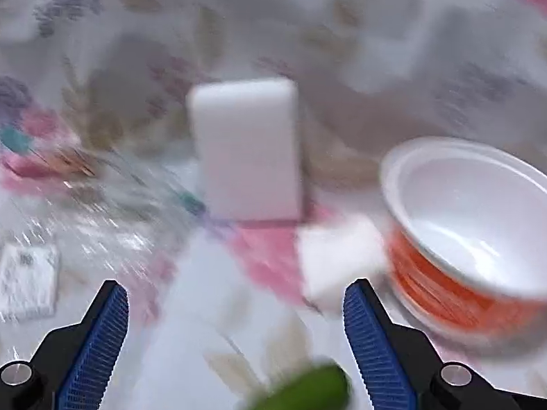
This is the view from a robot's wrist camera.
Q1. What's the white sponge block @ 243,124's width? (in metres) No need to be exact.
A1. Something like 0.07m.

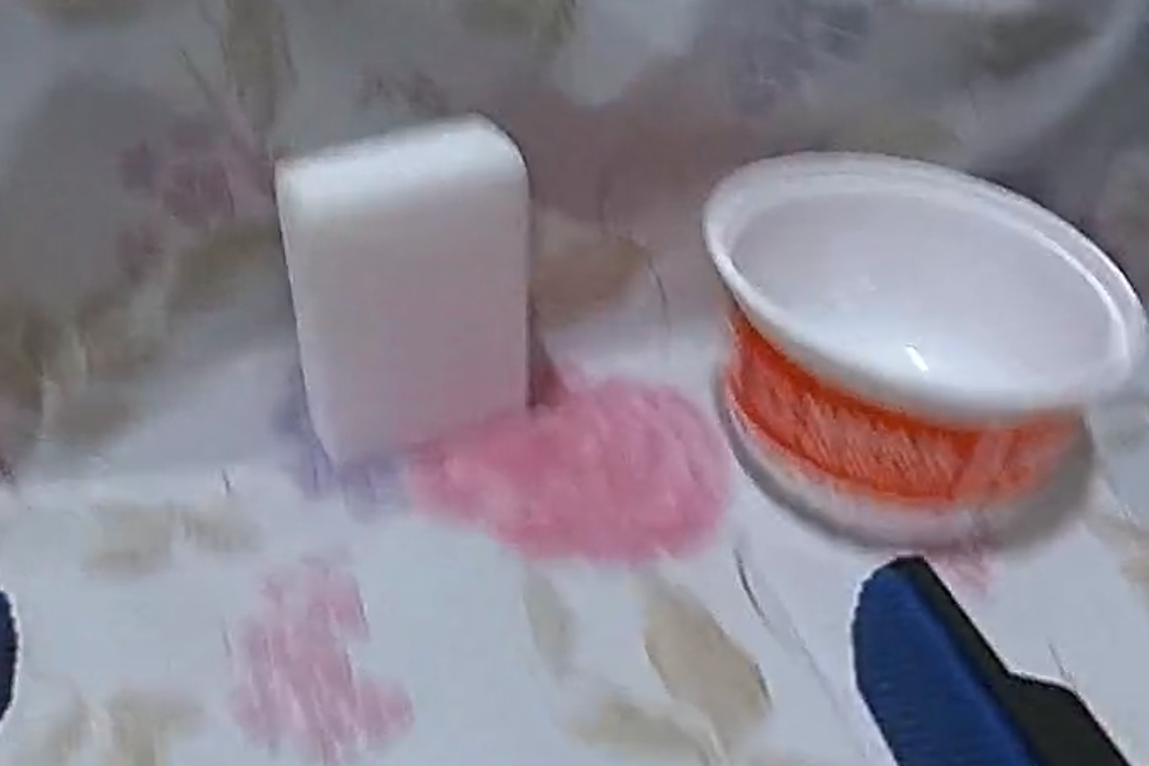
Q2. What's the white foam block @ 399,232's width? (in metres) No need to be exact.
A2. Something like 0.07m.

